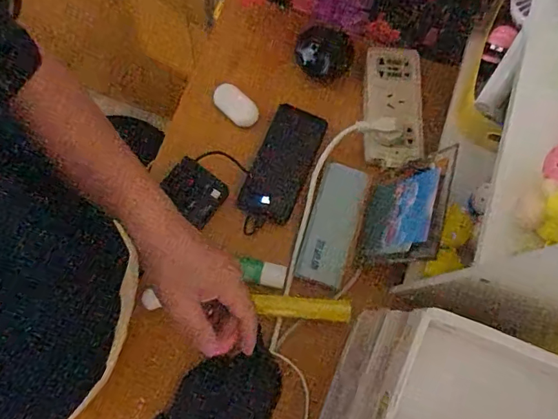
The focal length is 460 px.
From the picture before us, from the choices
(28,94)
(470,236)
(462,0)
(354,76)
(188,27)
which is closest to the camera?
(28,94)

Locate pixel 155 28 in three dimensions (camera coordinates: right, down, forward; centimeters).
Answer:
(-24.3, -35.5, 90.9)

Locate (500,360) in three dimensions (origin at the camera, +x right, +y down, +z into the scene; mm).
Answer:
(190, 129, 396)

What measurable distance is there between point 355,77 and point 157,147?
298mm

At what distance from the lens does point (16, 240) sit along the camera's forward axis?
404 millimetres

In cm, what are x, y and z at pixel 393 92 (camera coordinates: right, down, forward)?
(16.1, -16.4, 64.8)

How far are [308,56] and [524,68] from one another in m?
0.287

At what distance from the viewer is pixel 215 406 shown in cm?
54.7

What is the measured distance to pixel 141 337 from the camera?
0.566 meters

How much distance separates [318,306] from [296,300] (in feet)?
0.090

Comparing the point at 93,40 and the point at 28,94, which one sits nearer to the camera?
the point at 28,94

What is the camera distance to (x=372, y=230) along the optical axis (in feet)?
1.901

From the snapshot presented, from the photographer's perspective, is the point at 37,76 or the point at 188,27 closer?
the point at 37,76

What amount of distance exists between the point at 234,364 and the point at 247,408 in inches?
2.06

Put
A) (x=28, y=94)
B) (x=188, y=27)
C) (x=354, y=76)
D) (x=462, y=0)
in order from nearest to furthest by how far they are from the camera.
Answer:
(x=28, y=94) → (x=462, y=0) → (x=354, y=76) → (x=188, y=27)

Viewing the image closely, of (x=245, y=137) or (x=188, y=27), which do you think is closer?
(x=245, y=137)

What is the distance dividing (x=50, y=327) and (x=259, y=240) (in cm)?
25.7

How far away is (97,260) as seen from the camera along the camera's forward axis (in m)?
0.453

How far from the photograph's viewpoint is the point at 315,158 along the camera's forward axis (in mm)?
623

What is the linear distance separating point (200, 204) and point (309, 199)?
5.58 inches

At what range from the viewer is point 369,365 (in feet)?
1.496

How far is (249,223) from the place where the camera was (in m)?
0.597

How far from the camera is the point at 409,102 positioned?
0.642 metres
